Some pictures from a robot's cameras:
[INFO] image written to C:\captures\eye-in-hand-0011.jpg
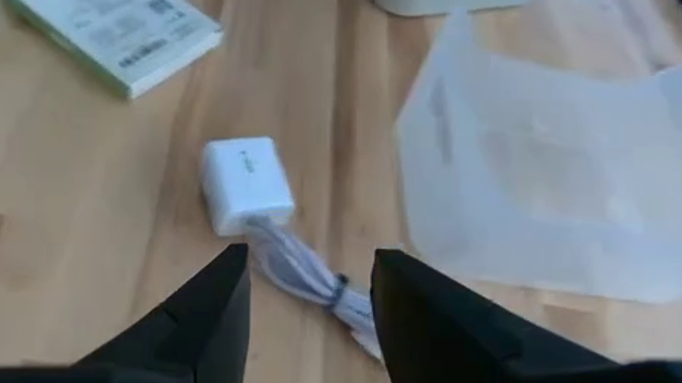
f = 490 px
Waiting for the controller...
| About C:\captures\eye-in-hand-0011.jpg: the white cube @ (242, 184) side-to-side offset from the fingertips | 25 millimetres left |
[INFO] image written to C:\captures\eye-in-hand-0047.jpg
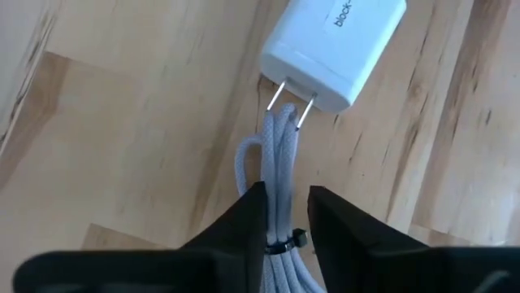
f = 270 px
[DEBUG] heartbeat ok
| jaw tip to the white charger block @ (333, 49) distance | 57 millimetres |
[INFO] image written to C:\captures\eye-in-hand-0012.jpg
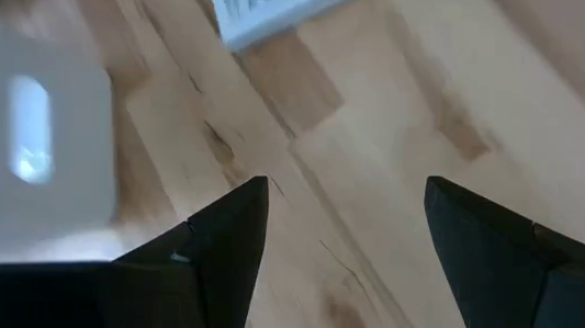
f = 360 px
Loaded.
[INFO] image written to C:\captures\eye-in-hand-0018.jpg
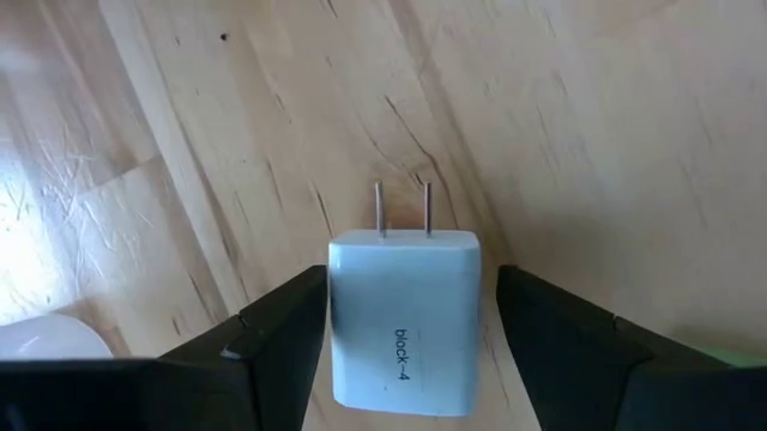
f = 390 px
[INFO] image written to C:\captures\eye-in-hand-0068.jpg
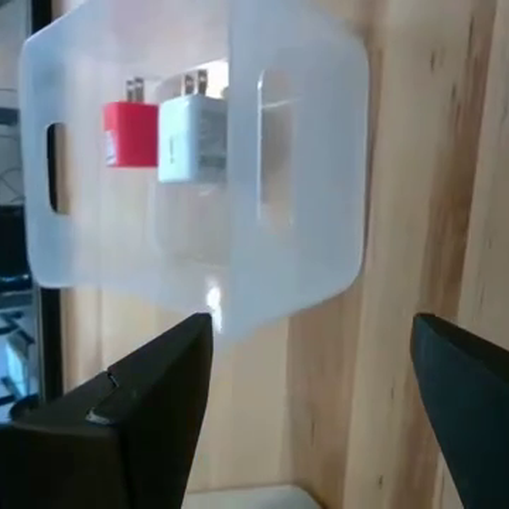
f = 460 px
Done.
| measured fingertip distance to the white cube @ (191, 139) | 156 millimetres |
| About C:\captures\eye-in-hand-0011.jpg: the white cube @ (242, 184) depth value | 247 millimetres |
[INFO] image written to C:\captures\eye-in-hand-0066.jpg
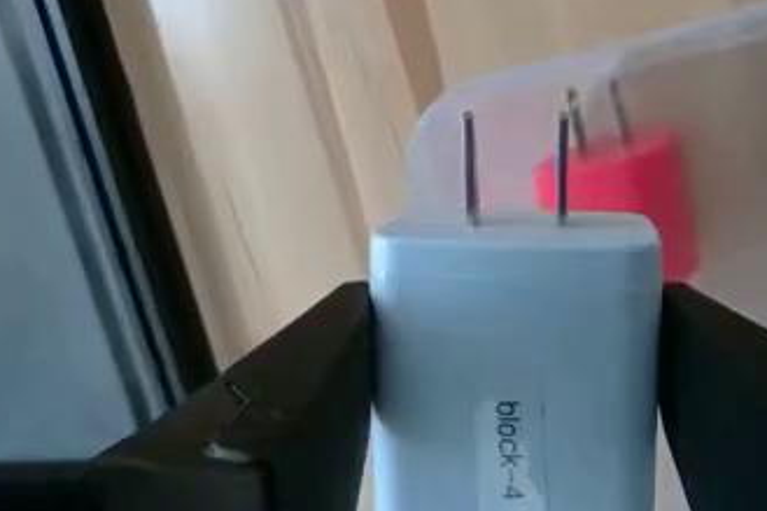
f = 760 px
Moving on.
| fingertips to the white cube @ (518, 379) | 15 millimetres |
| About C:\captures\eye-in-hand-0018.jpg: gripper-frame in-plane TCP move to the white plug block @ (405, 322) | 5 millimetres left; 1 millimetre down |
